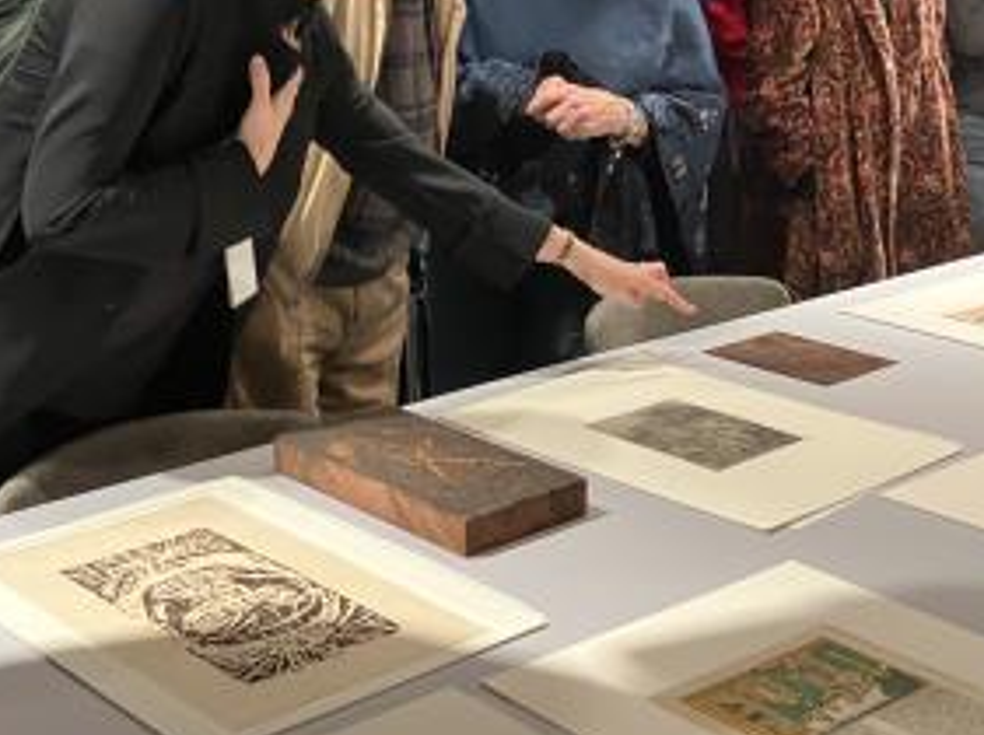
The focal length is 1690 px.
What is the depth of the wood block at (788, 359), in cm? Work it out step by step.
Endpoints: (708, 352), (892, 365)
Physical span ~ 21.1 cm
Apparent span = sqrt((892 - 708)**2 + (365 - 352)**2) = 184 px
Distance = focal length * physical span / apparent span = 1690 * 21.1 / 184 = 193.8 cm
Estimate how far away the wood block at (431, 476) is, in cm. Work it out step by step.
Endpoints: (302, 429), (555, 529)
Physical span ~ 23.6 cm
Apparent span = sqrt((555 - 302)**2 + (529 - 429)**2) = 272 px
Distance = focal length * physical span / apparent span = 1690 * 23.6 / 272 = 146.6 cm
